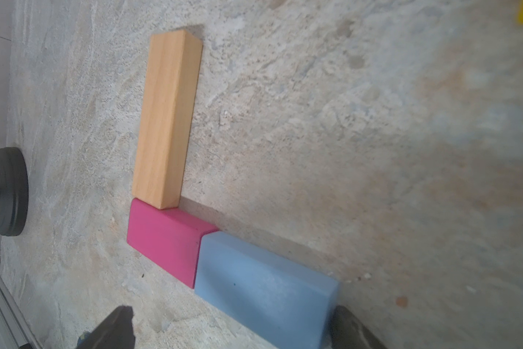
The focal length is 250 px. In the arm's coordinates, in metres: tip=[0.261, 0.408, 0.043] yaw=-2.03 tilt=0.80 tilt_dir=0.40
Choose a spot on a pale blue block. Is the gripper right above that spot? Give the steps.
Pale blue block: at (264, 293)
Going straight down, the gripper lands at: (246, 305)
Error right in the image ~ 0.009 m
Error up in the image ~ 0.007 m
Image right, in the arm's axes = (cos(yaw), sin(yaw)) = (cos(-2.03), sin(-2.03)) = (-0.443, -0.896)
Image up, in the arm's axes = (-sin(yaw), cos(yaw)) = (0.896, -0.443)
Move = error right * image right + error up * image up = 0.009 * (-0.443, -0.896) + 0.007 * (0.896, -0.443) = (0.002, -0.011) m
Target = tip + move = (0.261, 0.408) + (0.002, -0.011) = (0.263, 0.397) m
Distance to move = sqrt(0.002**2 + (-0.011)**2) = 0.011 m
Lined up (within 0.02 m)? 0.011 < 0.02, so yes
